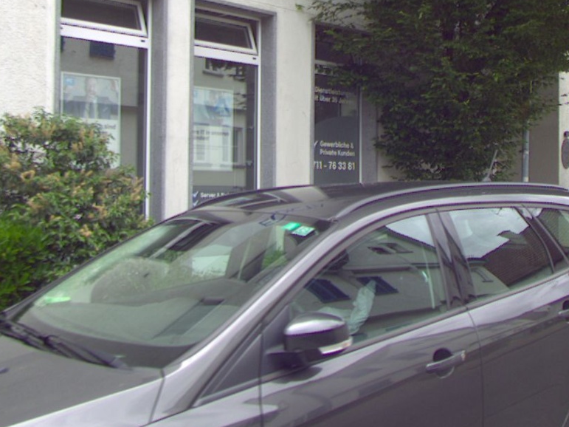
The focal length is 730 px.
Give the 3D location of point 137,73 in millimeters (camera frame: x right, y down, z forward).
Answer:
(-3938, -3600, 19422)

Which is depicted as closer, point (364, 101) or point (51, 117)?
point (51, 117)

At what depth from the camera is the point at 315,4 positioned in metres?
7.99

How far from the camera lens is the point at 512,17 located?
767 centimetres

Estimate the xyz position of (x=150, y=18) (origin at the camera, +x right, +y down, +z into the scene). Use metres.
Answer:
(-1.30, -1.81, 6.99)

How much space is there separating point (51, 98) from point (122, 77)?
3.39 feet

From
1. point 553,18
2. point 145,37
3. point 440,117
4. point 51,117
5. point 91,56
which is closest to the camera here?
point 51,117

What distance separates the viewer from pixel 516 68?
7726 millimetres

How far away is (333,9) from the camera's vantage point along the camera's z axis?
323 inches

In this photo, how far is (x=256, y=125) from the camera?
7.94 meters

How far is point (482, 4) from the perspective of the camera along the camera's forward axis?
884 centimetres

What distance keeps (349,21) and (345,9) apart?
20cm

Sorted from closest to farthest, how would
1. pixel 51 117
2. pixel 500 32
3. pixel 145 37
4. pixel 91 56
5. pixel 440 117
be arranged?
pixel 51 117, pixel 145 37, pixel 440 117, pixel 500 32, pixel 91 56

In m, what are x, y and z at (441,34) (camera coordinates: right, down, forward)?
(1.73, -1.90, 7.95)

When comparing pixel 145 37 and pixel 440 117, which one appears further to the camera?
pixel 440 117

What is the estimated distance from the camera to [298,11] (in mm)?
7982

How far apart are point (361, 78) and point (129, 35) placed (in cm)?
283

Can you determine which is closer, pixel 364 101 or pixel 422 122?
pixel 422 122

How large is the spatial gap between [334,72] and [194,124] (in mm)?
2279

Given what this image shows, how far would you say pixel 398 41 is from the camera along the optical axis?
848cm

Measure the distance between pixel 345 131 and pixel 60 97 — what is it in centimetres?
371

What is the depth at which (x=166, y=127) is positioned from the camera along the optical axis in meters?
6.85

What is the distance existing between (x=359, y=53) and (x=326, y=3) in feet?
2.21
